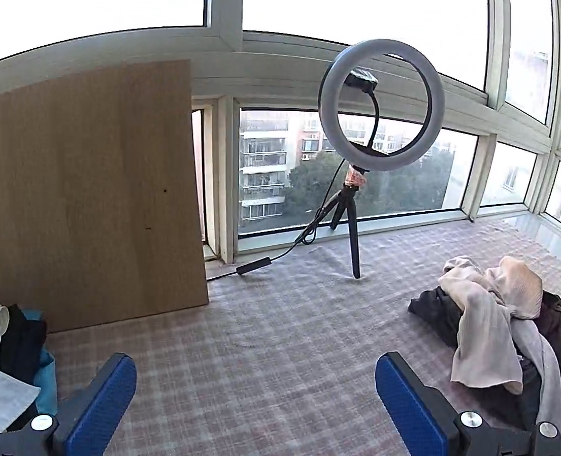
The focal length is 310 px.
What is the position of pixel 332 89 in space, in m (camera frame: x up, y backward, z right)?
(0.221, -0.459, 0.085)

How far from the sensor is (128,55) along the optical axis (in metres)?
0.38

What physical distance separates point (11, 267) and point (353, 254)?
61.6 centimetres

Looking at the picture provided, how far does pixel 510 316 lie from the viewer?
0.43 meters

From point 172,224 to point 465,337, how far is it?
0.50 m

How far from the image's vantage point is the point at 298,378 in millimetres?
385

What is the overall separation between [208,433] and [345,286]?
1.212 ft

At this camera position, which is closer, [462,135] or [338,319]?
[338,319]

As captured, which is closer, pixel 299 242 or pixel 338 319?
pixel 338 319

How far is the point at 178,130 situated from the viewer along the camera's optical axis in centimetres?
42.0

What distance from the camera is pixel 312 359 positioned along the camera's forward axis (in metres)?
0.41

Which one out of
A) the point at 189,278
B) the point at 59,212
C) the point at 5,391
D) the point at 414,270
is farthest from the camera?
the point at 414,270

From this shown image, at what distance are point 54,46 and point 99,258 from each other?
35.1 centimetres

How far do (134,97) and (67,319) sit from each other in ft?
1.20

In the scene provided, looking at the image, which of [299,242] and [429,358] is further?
[299,242]

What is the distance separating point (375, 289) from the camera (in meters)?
0.57

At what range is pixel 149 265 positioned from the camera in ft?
1.49

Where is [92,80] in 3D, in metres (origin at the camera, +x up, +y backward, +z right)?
(0.214, -0.343, -0.254)

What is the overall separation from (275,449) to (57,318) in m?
0.40

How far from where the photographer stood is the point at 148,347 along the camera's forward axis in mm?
410

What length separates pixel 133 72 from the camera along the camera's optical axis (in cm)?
36.9

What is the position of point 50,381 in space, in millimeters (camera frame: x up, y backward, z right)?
(-186, -277, -287)

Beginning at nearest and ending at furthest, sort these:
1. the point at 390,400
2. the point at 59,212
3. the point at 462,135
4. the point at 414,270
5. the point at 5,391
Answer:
the point at 390,400 < the point at 5,391 < the point at 59,212 < the point at 414,270 < the point at 462,135
